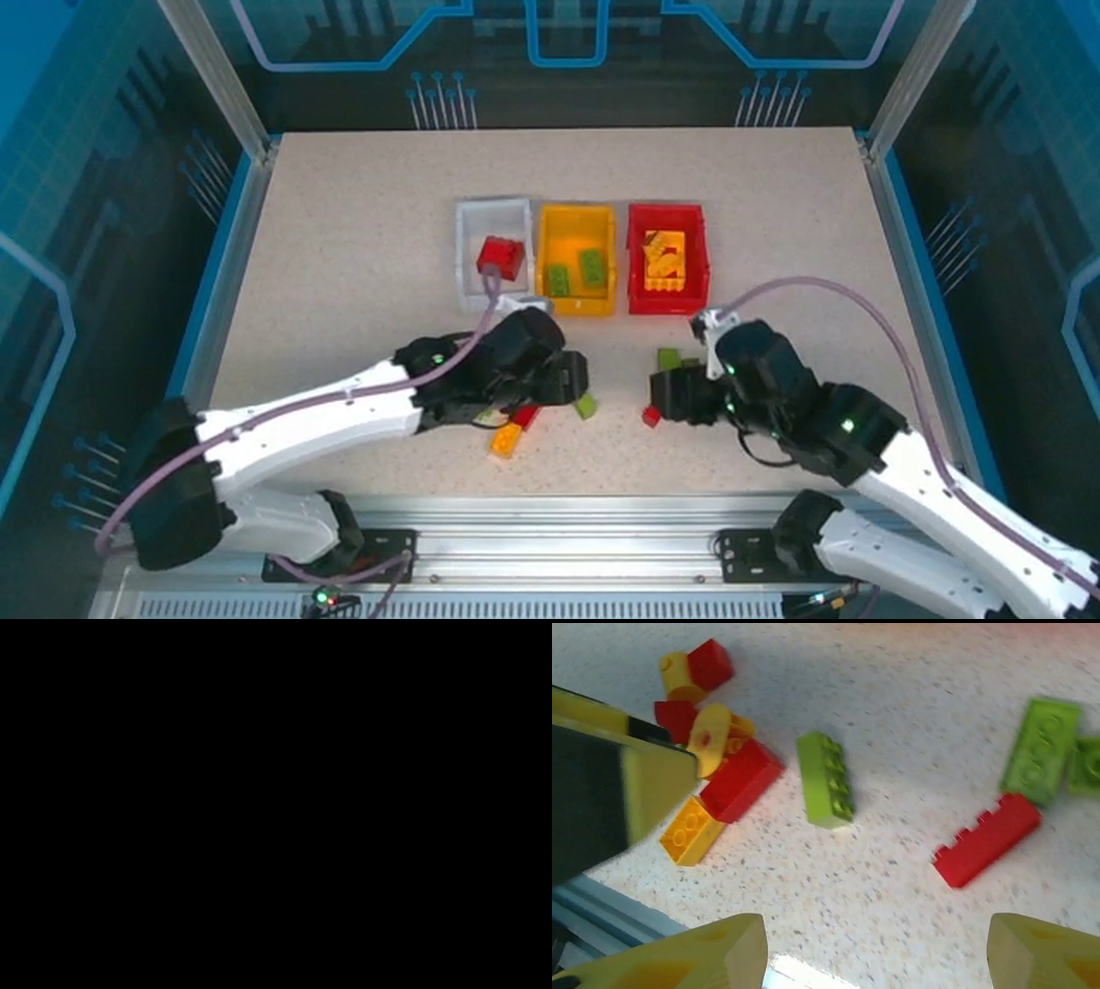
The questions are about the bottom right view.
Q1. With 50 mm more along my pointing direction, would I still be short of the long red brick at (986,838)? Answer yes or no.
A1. Yes

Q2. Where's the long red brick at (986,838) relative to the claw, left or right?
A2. right

